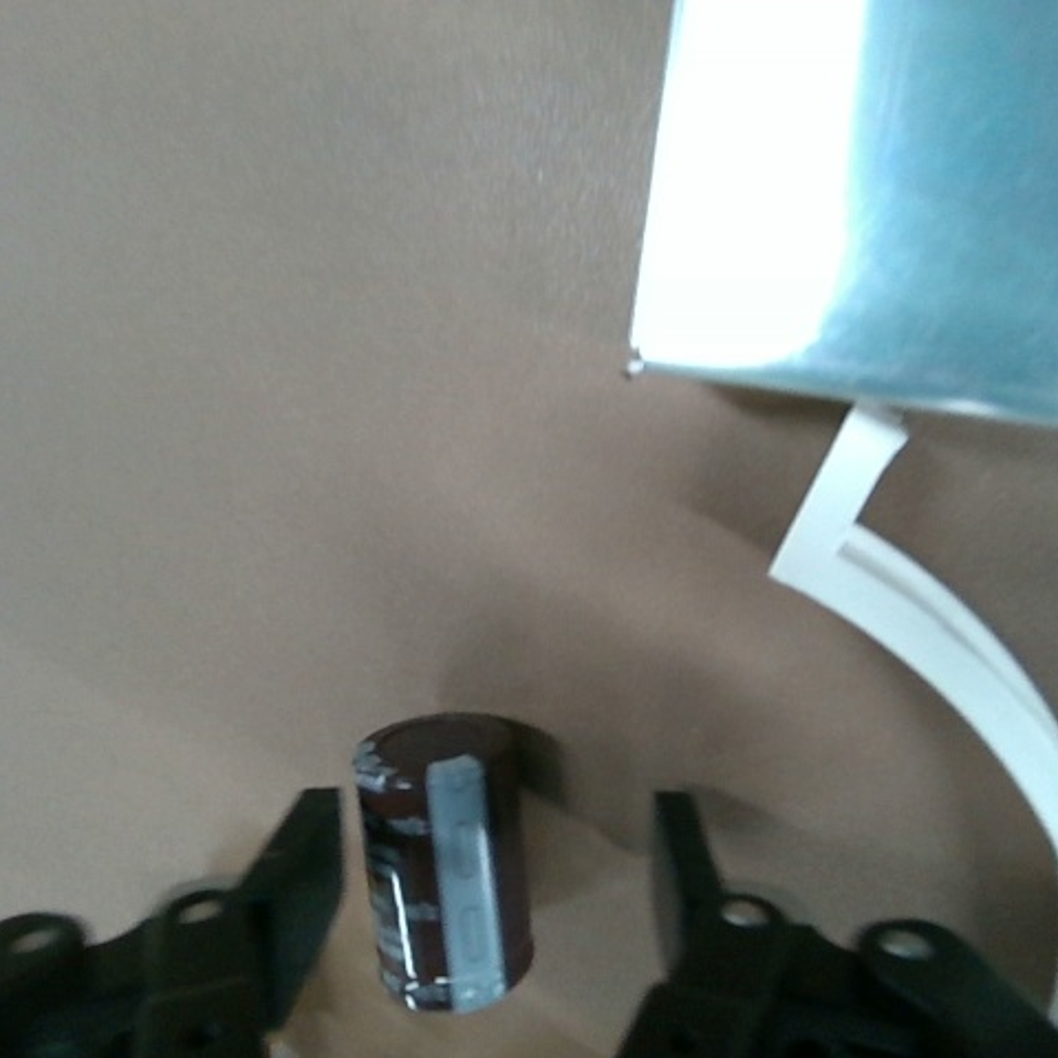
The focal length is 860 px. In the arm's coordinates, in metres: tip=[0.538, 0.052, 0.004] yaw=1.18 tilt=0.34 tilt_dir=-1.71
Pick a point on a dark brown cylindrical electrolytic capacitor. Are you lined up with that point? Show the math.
Dark brown cylindrical electrolytic capacitor: at (435, 776)
Spot straight below the gripper: (493, 860)
Offset right in the picture ≈ -0.001 m
Offset up in the picture ≈ 0.027 m
Picture right, in the arm's axes = (cos(yaw), sin(yaw)) = (cos(1.18), sin(1.18)) = (0.381, 0.925)
Picture up, in the arm's axes = (-sin(yaw), cos(yaw)) = (-0.925, 0.381)
Move = offset right · picture right + offset up · picture up = -0.001 · (0.381, 0.925) + 0.027 · (-0.925, 0.381) = (-0.025, 0.009) m
Target = tip + move = (0.538, 0.052) + (-0.025, 0.009) = (0.513, 0.061) m
Length of the move = √((-0.025)² + 0.009²) = 0.027 m
Lined up (within 0.02 m)? 0.027 ≥ 0.02, so no
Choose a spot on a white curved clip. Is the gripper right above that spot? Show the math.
White curved clip: at (832, 560)
Spot straight below the gripper: (493, 860)
Offset right in the picture ≈ 0.059 m
Offset up in the picture ≈ 0.066 m
Picture right, in the arm's axes = (cos(yaw), sin(yaw)) = (cos(1.18), sin(1.18)) = (0.381, 0.925)
Picture up, in the arm's axes = (-sin(yaw), cos(yaw)) = (-0.925, 0.381)
Move = offset right · picture right + offset up · picture up = 0.059 · (0.381, 0.925) + 0.066 · (-0.925, 0.381) = (-0.039, 0.080) m
Target = tip + move = (0.538, 0.052) + (-0.039, 0.080) = (0.499, 0.132) m
Length of the move = √((-0.039)² + 0.080²) = 0.089 m
Lined up (within 0.02 m)? 0.089 ≥ 0.02, so no
